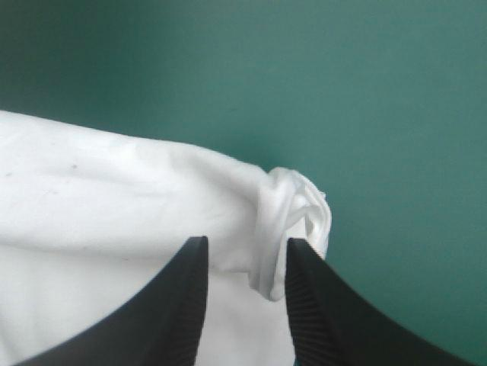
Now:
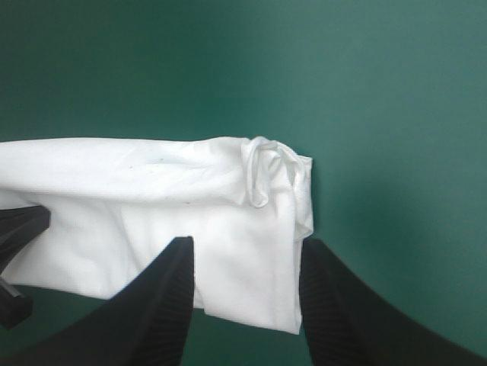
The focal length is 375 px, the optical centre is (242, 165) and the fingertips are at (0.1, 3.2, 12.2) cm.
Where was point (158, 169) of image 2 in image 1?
[70, 189]
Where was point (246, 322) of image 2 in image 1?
out of view
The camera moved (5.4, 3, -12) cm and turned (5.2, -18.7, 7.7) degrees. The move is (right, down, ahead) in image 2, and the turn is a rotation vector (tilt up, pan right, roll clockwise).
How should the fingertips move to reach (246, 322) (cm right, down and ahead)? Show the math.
In image 1: out of view, so can't triangulate
Estimated depth ~ 30.0 cm
Right of the camera ~ 0.3 cm
Down from the camera ~ 12.4 cm
From the fingertips = (right, down, depth) - fingertips = (0.3, 12.4, 30.0) - (0.1, 3.2, 12.2) = (0.2, 9.2, 17.8) cm
Would closing now pinch that exact spot? no
